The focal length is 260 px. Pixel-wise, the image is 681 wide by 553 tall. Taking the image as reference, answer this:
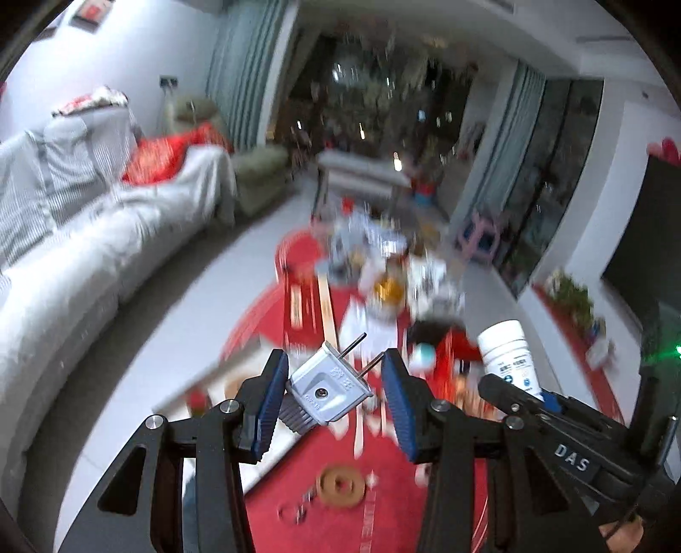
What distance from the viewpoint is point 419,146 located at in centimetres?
344.7

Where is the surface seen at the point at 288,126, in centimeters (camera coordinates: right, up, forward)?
(-63.9, 231.3, 311.4)

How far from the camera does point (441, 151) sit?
3.414 m

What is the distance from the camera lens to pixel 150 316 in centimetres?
100.1

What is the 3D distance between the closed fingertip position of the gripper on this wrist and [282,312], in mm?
545

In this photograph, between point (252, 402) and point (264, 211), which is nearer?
point (252, 402)

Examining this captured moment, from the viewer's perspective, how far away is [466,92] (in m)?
2.723

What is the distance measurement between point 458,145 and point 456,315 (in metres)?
3.854

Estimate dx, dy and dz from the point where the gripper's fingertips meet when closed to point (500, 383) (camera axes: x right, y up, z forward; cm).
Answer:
(11.7, -3.1, 1.8)

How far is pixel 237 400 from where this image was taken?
0.267 ft

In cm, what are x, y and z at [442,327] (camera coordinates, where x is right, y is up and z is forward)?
(27.2, -9.2, 61.5)

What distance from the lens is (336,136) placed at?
3.491 metres

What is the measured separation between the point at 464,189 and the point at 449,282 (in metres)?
2.414

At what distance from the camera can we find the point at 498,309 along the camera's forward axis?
1785mm

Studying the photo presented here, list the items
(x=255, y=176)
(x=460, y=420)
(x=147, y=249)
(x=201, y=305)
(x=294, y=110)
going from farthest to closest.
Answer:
1. (x=294, y=110)
2. (x=255, y=176)
3. (x=201, y=305)
4. (x=147, y=249)
5. (x=460, y=420)

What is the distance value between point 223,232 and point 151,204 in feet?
2.638

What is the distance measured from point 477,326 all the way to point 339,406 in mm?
1762

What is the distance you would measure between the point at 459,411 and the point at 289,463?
1.356 feet

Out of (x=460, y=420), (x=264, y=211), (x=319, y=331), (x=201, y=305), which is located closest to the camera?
(x=460, y=420)

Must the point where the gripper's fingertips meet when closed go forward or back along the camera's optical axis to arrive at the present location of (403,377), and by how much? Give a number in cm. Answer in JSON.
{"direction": "back", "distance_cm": 3.8}

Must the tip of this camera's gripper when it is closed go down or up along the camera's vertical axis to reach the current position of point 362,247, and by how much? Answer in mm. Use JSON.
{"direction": "up", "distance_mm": 180}

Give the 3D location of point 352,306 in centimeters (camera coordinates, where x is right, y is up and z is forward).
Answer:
(4.9, -4.4, 71.3)

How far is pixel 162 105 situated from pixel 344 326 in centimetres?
231.9

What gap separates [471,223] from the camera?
2400 millimetres

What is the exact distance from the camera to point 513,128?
1.746 m

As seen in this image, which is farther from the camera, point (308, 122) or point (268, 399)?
point (308, 122)
